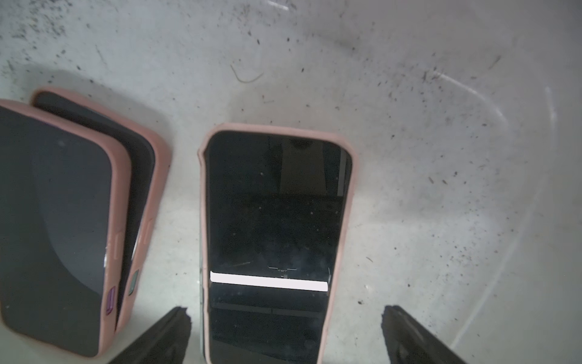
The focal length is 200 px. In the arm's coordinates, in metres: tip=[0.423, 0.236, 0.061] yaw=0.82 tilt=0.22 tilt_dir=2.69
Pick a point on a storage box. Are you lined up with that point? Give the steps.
Storage box: at (409, 126)
Going straight down, the gripper lands at: (293, 257)
Offset right in the picture ≈ 0.061 m
Offset up in the picture ≈ 0.078 m
Picture right, in the arm's axes = (cos(yaw), sin(yaw)) = (cos(0.82), sin(0.82)) = (0.682, 0.731)
Picture up, in the arm's axes = (-sin(yaw), cos(yaw)) = (-0.731, 0.682)
Move = offset right * picture right + offset up * picture up = 0.061 * (0.682, 0.731) + 0.078 * (-0.731, 0.682) = (-0.015, 0.098) m
Target = tip + move = (0.423, 0.236) + (-0.015, 0.098) = (0.408, 0.334) m
Distance to move = sqrt((-0.015)^2 + 0.098^2) = 0.099 m
Lined up (within 0.02 m)? 0.099 >= 0.02, so no
